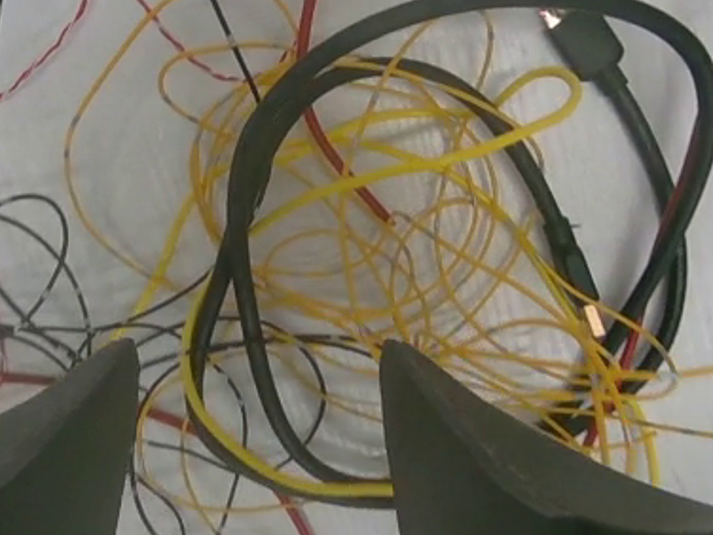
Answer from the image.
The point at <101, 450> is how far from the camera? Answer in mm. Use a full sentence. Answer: Relative to the camera, the point at <101, 450> sits at a depth of 114 millimetres.
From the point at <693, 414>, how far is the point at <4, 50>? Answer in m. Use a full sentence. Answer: As the crow flies, the point at <693, 414> to the point at <4, 50> is 0.275 metres.
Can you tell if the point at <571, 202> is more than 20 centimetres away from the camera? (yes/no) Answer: yes
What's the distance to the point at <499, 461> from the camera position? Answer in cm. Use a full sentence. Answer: Along the camera's viewing axis, the point at <499, 461> is 8.8 centimetres out.
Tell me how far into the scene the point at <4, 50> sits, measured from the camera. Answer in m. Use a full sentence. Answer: From the lens, the point at <4, 50> is about 0.253 metres away.
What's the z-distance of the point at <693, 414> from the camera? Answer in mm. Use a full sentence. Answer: The estimated depth of the point at <693, 414> from the camera is 266 millimetres.
